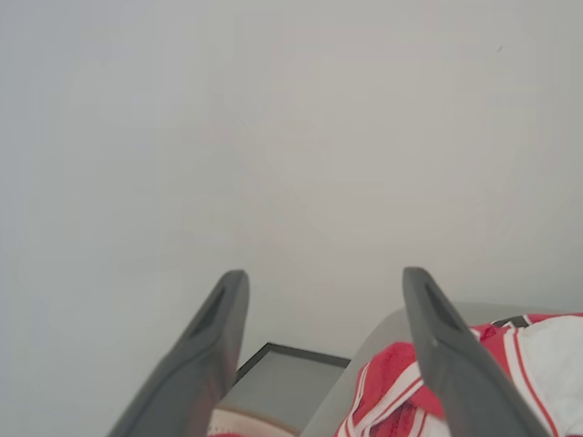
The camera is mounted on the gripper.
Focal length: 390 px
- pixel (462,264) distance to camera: 68.2 centimetres.
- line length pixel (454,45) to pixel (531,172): 23.4 centimetres.
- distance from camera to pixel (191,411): 7.0 centimetres.
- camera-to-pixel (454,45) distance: 57.5 centimetres.
